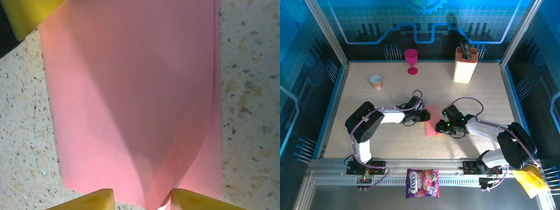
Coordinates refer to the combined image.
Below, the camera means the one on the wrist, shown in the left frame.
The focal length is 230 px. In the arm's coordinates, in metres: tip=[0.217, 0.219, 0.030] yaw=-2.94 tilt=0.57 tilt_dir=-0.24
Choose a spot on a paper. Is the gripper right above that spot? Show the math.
Paper: at (132, 88)
Where the gripper would land: (165, 176)
Error right in the image ≈ -0.017 m
Error up in the image ≈ 0.042 m
Image right, in the arm's axes = (cos(yaw), sin(yaw)) = (cos(-2.94), sin(-2.94)) = (-0.980, -0.200)
Image up, in the arm's axes = (-sin(yaw), cos(yaw)) = (0.200, -0.980)
Move = error right × image right + error up × image up = -0.017 × (-0.980, -0.200) + 0.042 × (0.200, -0.980) = (0.025, -0.038) m
Target = tip + move = (0.217, 0.219) + (0.025, -0.038) = (0.242, 0.181) m
Distance to move = √(0.025² + (-0.038)²) = 0.045 m
Lined up (within 0.02 m)? 0.045 ≥ 0.02, so no
